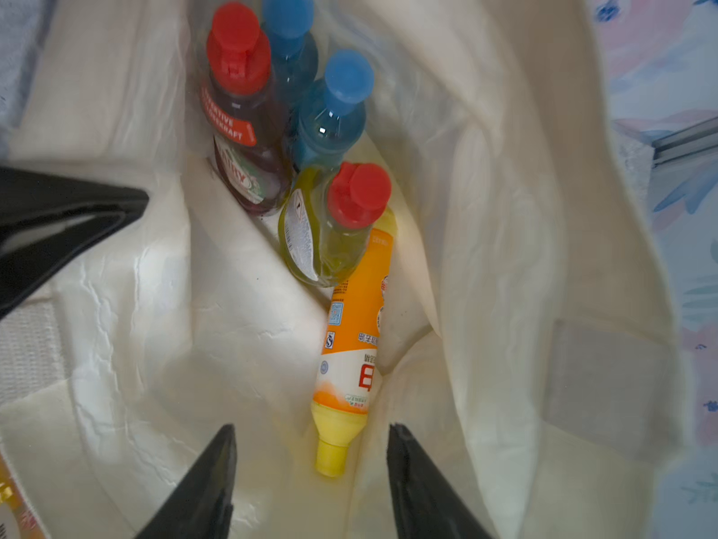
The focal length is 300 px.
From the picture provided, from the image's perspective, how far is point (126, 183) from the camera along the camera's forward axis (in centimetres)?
12.6

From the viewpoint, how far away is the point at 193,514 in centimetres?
6.0

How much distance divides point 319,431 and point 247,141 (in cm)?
24.5

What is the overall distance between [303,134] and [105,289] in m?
0.160

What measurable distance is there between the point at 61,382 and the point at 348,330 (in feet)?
0.690

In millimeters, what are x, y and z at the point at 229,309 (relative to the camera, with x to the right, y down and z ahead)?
(-138, 40, 303)

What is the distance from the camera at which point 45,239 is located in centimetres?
10.8

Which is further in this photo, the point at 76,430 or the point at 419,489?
the point at 76,430

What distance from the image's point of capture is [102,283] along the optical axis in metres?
0.145

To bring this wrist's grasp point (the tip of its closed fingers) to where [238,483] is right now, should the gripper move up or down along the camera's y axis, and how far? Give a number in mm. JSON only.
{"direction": "down", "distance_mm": 95}

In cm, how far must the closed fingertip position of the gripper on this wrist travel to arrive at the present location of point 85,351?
14.2

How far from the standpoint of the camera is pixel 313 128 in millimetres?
213

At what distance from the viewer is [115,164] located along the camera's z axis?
117 mm

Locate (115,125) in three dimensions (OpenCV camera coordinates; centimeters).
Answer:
(-9.9, -5.5, 11.0)

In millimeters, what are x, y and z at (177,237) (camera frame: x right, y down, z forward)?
(-120, -19, 183)

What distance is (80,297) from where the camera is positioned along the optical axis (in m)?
0.136

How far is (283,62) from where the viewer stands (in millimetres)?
196

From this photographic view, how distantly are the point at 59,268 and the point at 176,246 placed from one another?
0.072 meters

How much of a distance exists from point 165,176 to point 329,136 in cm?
11.4

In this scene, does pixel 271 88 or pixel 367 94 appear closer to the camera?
pixel 271 88

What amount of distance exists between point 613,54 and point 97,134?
0.558 meters

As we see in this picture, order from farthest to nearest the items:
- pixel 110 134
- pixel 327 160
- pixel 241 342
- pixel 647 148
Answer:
pixel 647 148, pixel 241 342, pixel 327 160, pixel 110 134

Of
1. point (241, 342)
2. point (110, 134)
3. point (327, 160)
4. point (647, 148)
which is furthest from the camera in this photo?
point (647, 148)

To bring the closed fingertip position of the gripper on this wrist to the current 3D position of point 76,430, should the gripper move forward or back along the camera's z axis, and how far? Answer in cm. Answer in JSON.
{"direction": "forward", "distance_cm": 4.6}

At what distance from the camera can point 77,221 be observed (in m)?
0.117

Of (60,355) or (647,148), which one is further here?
(647,148)

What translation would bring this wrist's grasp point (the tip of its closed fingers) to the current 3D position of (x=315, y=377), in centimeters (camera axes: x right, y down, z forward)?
(-3.7, 5.9, 22.9)
